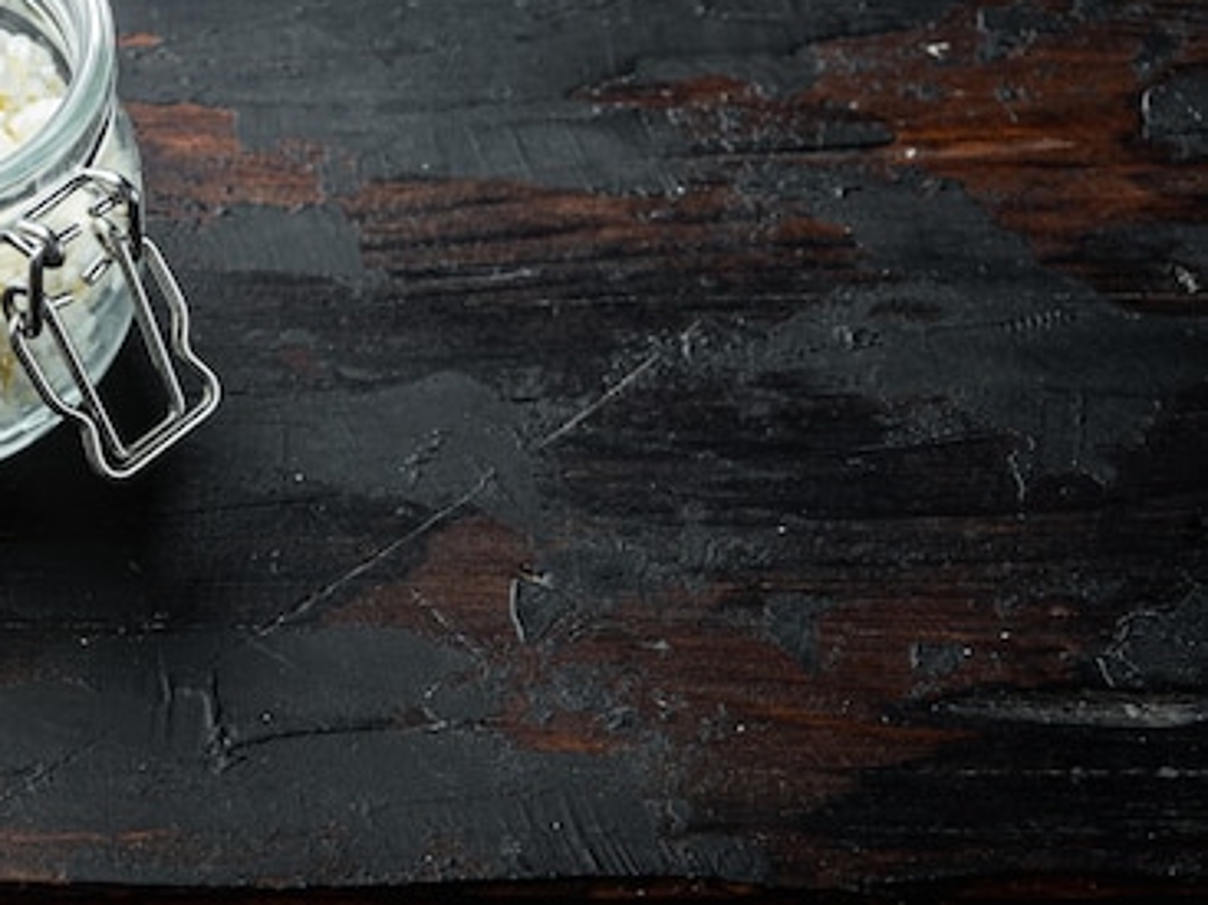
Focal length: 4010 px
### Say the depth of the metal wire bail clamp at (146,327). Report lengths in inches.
26.9

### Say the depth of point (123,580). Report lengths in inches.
27.7

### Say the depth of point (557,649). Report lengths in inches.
27.4

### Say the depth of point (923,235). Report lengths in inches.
30.1

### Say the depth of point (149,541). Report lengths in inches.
27.9

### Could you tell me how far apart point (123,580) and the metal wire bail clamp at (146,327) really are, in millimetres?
50

